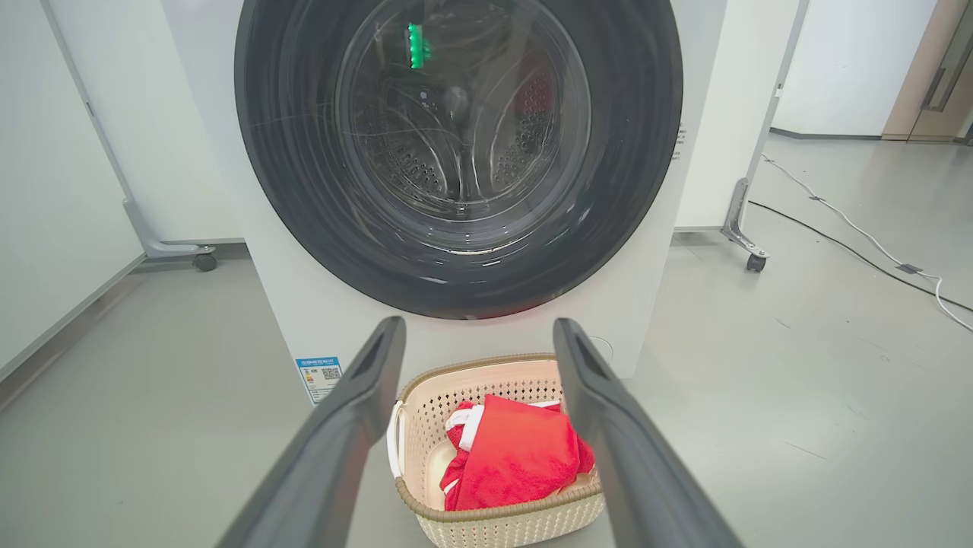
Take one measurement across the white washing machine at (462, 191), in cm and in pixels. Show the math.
Real size ≈ 55.3 cm
Endpoints: (229, 191), (681, 191)
Size in the image = 681 − 229 = 452 px
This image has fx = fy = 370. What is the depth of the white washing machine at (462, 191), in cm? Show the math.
Distance = focal length × real size / size in the image = 370 × 55.3 / 452 = 45.3 cm
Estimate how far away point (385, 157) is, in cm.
46.1
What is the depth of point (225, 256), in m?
1.13
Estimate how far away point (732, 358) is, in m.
0.74
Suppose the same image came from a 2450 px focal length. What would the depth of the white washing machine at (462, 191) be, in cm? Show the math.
Distance = focal length × real size / size in the image = 2450 × 55.3 / 452 = 299.7 cm
